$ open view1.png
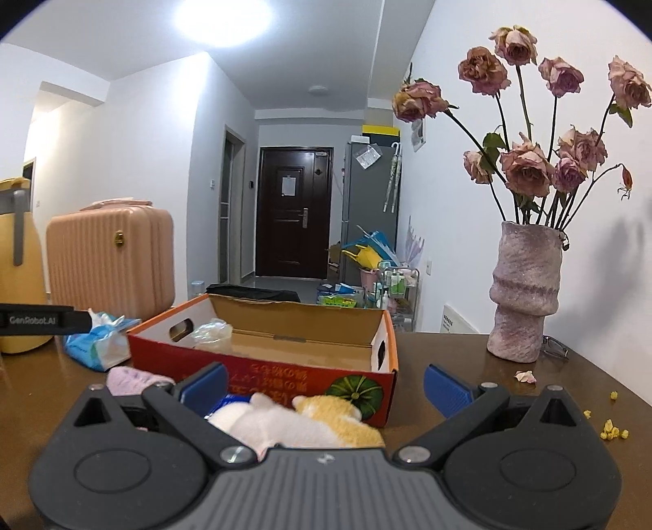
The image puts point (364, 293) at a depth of 9.1 ft.
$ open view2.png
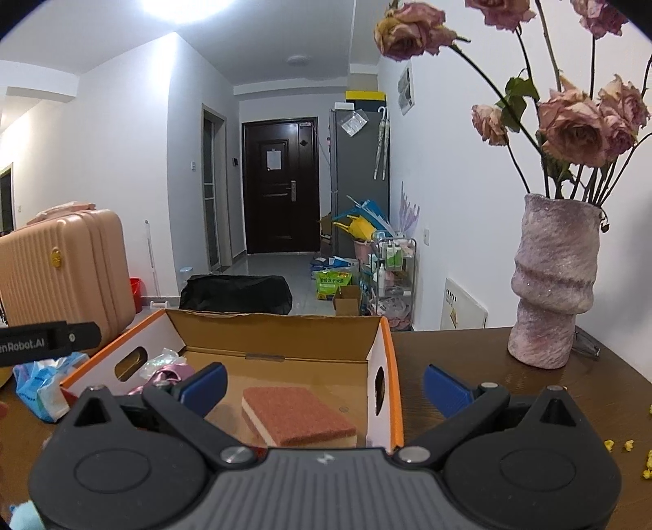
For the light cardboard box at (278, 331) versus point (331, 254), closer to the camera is the light cardboard box at (278, 331).
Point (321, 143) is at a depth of 13.7 ft.
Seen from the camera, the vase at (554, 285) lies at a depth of 1.0 ft.
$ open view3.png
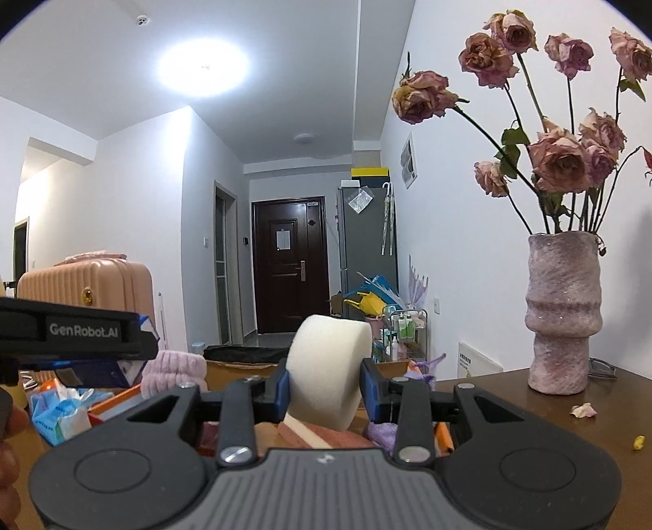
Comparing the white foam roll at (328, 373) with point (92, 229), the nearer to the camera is the white foam roll at (328, 373).
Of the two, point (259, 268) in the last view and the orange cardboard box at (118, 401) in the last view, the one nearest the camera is the orange cardboard box at (118, 401) in the last view.
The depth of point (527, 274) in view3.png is 2.5 ft.
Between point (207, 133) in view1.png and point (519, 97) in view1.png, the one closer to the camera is point (519, 97) in view1.png.
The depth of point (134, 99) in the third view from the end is 7.4 ft.
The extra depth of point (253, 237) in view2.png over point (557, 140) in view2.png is 14.8 ft.
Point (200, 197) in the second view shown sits 10.0 ft from the camera.
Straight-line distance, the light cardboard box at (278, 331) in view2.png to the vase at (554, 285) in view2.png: 1.2 ft.
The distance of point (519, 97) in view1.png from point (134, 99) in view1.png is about 11.3 ft.
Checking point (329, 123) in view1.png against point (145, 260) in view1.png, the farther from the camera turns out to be point (329, 123) in view1.png.
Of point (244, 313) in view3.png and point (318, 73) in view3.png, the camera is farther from point (244, 313) in view3.png.
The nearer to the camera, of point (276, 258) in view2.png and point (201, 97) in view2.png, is point (201, 97) in view2.png.
